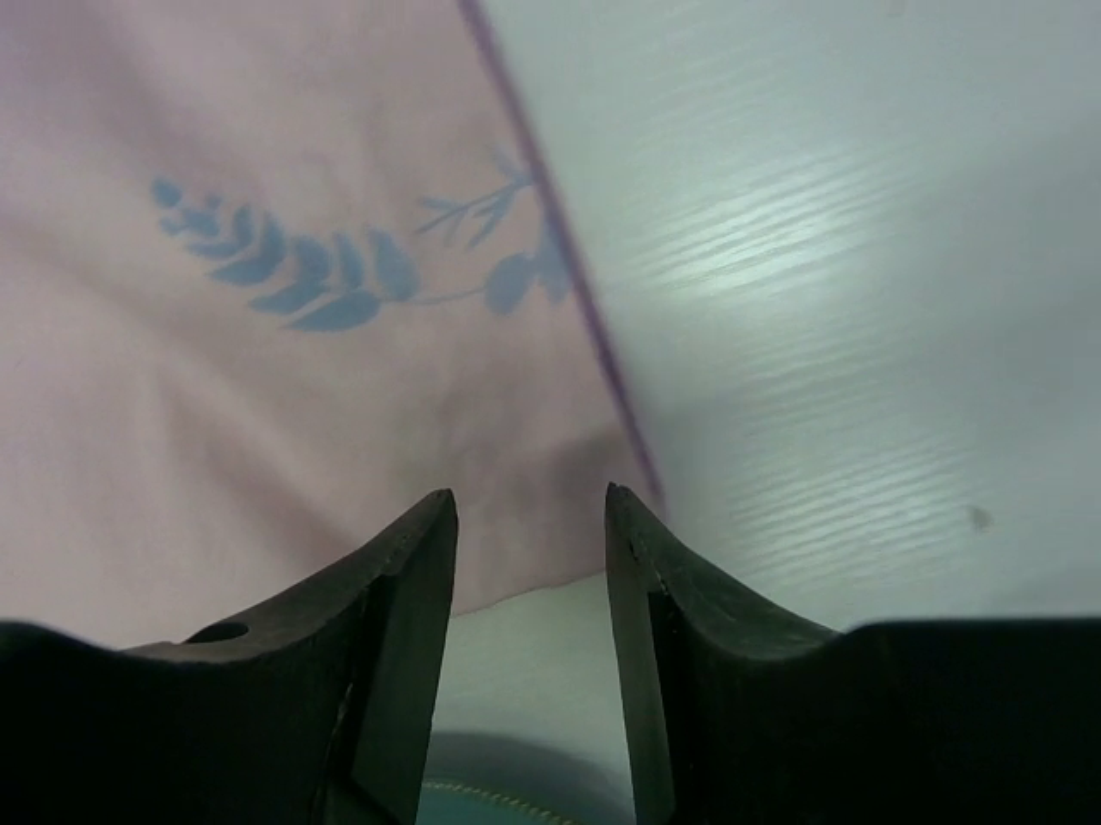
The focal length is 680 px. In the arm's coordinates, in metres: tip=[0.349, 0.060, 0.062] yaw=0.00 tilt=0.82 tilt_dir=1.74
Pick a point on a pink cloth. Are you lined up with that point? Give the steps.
Pink cloth: pixel (293, 317)
Spot straight below the gripper: (554, 484)
Gap right in the picture ≈ -0.070 m
Gap up in the picture ≈ 0.045 m
Picture right, in the arm's axes = (cos(yaw), sin(yaw)) = (cos(0.00), sin(0.00)) = (1.000, 0.000)
Picture up, in the arm's axes = (-sin(yaw), cos(yaw)) = (0.000, 1.000)
Move = gap right · picture right + gap up · picture up = -0.070 · (1.000, 0.000) + 0.045 · (0.000, 1.000) = (-0.070, 0.045) m
Goal = tip + move = (0.349, 0.060) + (-0.070, 0.045) = (0.279, 0.105) m
Length of the move = √((-0.070)² + 0.045²) = 0.083 m
Lined up (within 0.02 m)? 0.083 ≥ 0.02, so no
